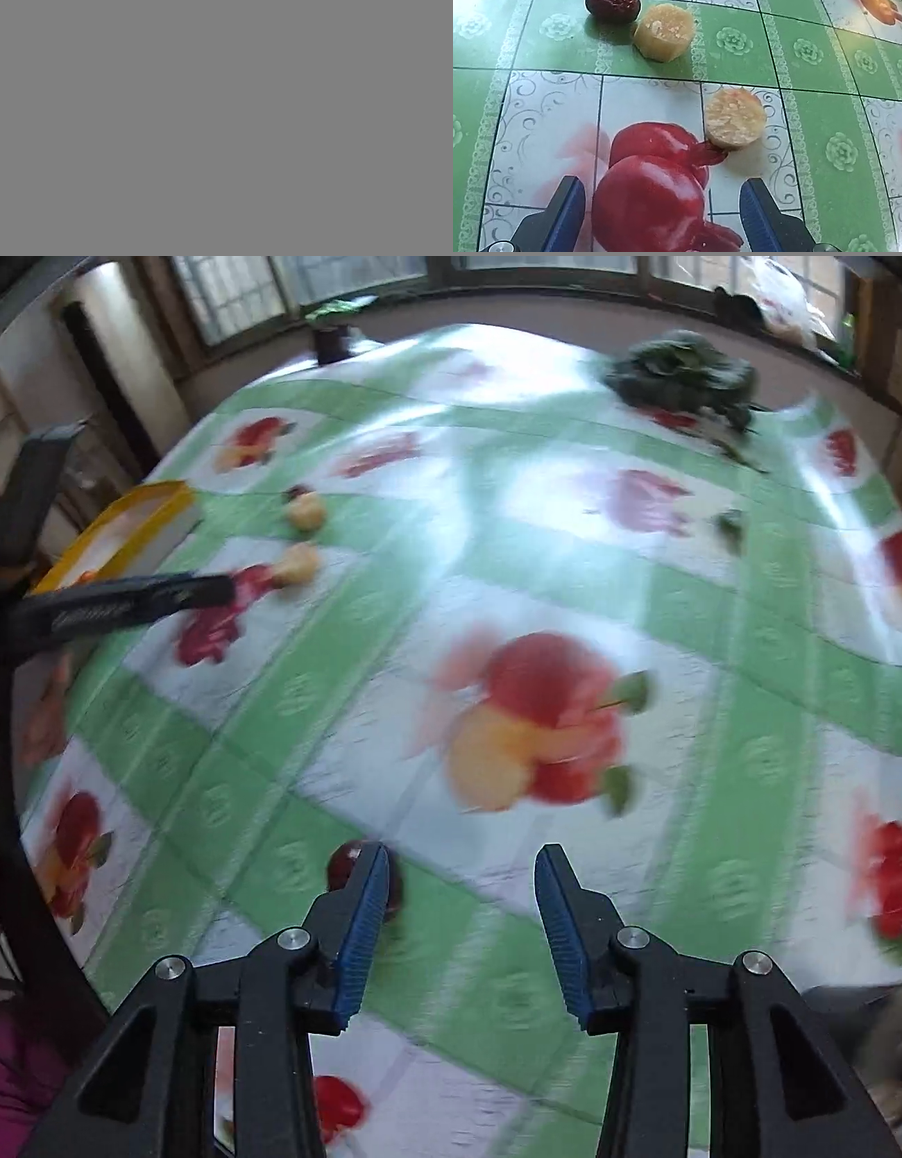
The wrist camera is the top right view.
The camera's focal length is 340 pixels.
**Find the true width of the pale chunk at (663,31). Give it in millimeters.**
Roughly 27 millimeters.

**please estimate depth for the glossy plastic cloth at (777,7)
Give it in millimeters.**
Roughly 219 millimeters.

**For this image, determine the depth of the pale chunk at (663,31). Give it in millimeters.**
Roughly 163 millimeters.

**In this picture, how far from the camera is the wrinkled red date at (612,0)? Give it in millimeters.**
Roughly 172 millimeters.

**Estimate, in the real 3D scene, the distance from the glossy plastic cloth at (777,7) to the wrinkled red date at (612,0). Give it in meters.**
Roughly 0.115 meters.

